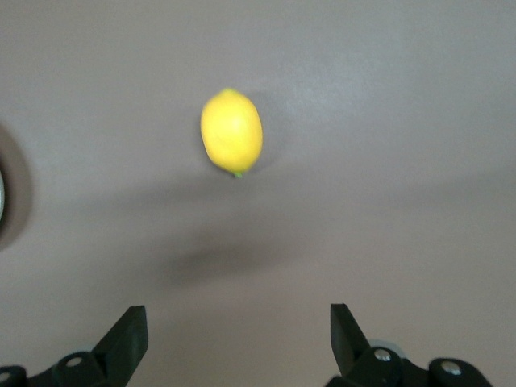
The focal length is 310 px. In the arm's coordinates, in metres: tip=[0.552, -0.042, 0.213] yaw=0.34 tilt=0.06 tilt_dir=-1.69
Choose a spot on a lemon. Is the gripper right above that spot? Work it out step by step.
Lemon: at (231, 132)
Going straight down, the gripper lands at: (253, 214)
Offset right in the picture ≈ -0.017 m
Offset up in the picture ≈ 0.095 m
Picture right, in the arm's axes = (cos(yaw), sin(yaw)) = (cos(0.34), sin(0.34)) = (0.943, 0.333)
Picture up, in the arm's axes = (-sin(yaw), cos(yaw)) = (-0.333, 0.943)
Move = offset right × picture right + offset up × picture up = -0.017 × (0.943, 0.333) + 0.095 × (-0.333, 0.943) = (-0.048, 0.084) m
Goal = tip + move = (0.552, -0.042) + (-0.048, 0.084) = (0.504, 0.042) m
Distance to move = √((-0.048)² + 0.084²) = 0.097 m
Lined up (within 0.02 m)? 0.097 ≥ 0.02, so no
